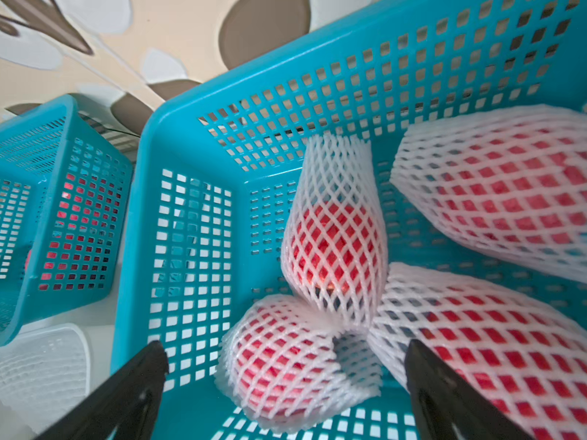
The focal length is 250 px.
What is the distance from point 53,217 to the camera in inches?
9.67

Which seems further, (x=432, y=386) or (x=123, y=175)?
(x=123, y=175)

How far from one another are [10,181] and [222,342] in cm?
54.6

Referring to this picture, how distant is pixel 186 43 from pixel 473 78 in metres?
0.23

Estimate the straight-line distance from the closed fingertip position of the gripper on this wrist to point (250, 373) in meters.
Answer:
0.08

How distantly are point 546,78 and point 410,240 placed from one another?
136mm

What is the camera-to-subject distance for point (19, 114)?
31.9cm

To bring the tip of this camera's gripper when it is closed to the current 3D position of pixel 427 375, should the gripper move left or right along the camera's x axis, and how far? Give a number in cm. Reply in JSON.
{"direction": "right", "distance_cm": 5.0}

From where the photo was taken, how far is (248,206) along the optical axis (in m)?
0.27

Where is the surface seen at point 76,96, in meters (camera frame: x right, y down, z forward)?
(-0.264, -0.140, 0.282)

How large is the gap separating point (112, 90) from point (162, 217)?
18.8 centimetres

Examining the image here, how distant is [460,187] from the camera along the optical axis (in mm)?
146

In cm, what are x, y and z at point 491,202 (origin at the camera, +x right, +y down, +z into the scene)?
(10.6, -0.9, 13.9)

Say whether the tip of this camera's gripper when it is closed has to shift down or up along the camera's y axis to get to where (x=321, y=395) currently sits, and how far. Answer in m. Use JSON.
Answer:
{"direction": "down", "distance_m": 0.044}

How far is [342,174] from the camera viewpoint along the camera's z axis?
0.592 feet

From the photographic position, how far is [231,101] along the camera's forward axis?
19.1cm

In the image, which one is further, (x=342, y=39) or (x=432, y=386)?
(x=342, y=39)

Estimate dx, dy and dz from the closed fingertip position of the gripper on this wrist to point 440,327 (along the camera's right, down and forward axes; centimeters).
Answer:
(7.9, 0.1, 3.4)

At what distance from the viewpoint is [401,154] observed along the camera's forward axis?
165 mm

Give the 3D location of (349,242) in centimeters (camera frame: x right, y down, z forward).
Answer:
(3.4, 1.3, 15.6)

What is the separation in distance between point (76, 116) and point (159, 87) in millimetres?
105

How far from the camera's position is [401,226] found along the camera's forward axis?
214mm

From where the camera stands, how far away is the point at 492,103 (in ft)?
0.65

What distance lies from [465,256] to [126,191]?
415 mm

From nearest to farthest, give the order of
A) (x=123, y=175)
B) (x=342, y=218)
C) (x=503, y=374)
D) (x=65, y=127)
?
(x=503, y=374) < (x=342, y=218) < (x=65, y=127) < (x=123, y=175)

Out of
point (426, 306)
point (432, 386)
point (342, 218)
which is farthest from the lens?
point (342, 218)

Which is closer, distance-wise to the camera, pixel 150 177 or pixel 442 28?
pixel 442 28
